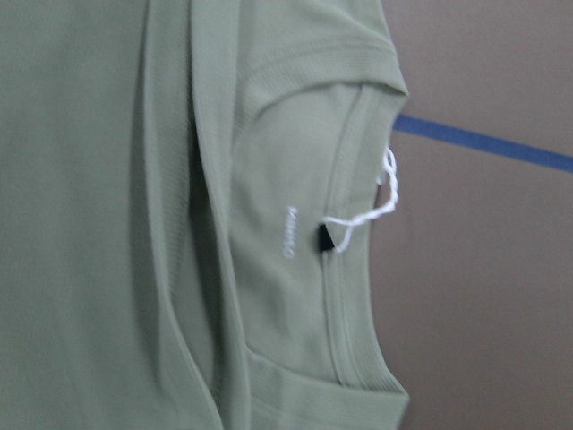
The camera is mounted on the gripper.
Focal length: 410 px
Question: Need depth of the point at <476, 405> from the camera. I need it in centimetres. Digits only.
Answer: 22.7

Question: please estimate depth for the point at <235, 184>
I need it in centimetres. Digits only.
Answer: 20.7

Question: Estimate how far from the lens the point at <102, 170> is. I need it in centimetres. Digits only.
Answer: 19.4

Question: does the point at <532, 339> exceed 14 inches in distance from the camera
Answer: No.

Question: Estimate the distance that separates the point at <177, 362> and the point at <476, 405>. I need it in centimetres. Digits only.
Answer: 16.3

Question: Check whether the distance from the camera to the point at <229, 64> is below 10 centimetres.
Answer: No.

